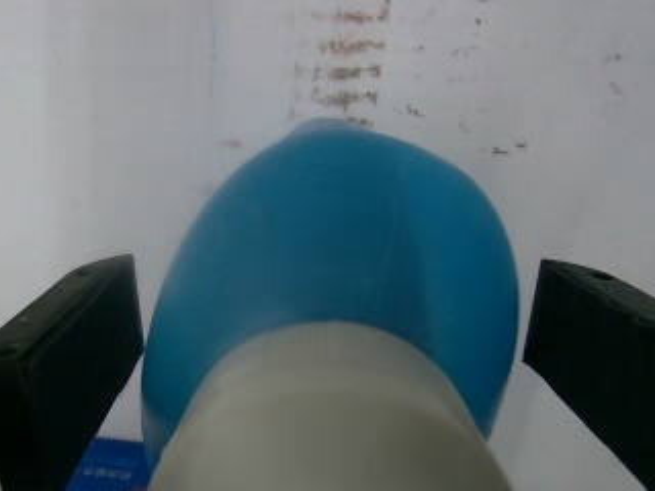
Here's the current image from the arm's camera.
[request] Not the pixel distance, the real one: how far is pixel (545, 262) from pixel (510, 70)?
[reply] ~171 millimeters.
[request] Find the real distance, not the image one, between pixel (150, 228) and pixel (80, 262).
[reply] ~44 millimeters.
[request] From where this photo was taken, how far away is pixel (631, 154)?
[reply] ~247 millimeters.
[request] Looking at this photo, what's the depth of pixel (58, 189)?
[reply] ~222 millimeters.
